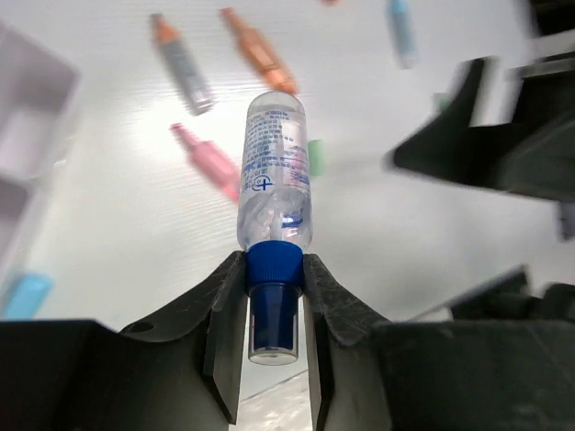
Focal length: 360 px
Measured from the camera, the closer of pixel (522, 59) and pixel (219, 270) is pixel (219, 270).
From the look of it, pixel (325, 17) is 18.0 inches from the camera.
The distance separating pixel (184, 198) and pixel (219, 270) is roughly 10.6 inches.
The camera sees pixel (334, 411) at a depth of 2.5 inches.
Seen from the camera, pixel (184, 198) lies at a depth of 14.7 inches.
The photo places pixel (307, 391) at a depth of 16.8 inches.
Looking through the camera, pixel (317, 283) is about 4.1 inches away.
